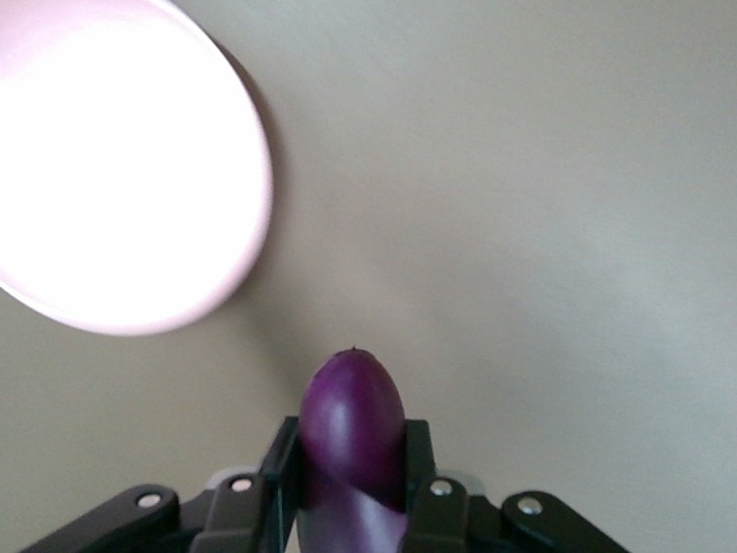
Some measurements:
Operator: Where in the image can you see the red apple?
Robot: I can't spot any red apple.
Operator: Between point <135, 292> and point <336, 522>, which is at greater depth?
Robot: Point <135, 292>.
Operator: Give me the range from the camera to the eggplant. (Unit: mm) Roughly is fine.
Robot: 144 millimeters.
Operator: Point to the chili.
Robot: I'd need a view that shows the chili, and this one doesn't.
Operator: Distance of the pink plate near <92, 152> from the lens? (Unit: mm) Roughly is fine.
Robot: 304 millimeters.
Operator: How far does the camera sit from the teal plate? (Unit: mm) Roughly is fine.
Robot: I can't answer that: there isn't a teal plate in the photo.
